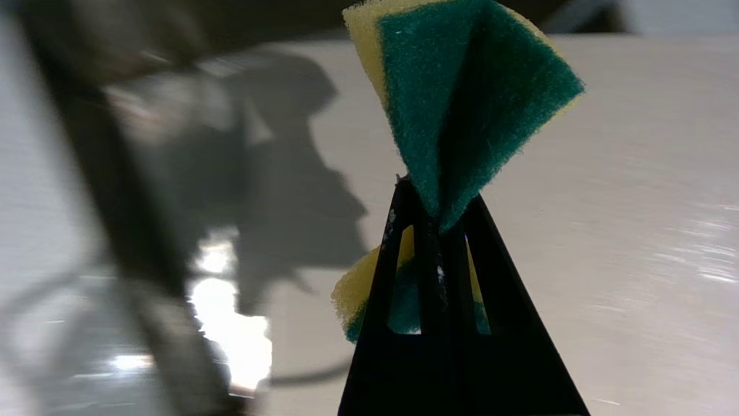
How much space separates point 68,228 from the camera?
0.330 meters

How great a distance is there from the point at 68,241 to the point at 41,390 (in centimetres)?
9.8

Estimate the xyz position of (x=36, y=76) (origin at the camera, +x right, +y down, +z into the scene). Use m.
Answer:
(-0.229, -0.091, 0.335)

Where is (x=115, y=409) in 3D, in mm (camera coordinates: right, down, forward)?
(-173, 137, 328)

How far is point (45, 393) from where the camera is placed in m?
0.317

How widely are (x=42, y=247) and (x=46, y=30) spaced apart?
0.151 metres

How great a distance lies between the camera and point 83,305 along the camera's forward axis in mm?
328

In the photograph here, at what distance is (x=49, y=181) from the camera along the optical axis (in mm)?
329

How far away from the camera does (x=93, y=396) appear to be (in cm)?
32.5

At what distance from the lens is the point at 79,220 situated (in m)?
0.333

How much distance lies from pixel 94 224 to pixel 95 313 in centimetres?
6.2

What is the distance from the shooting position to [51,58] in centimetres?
34.1

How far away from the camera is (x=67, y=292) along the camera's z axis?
1.069ft
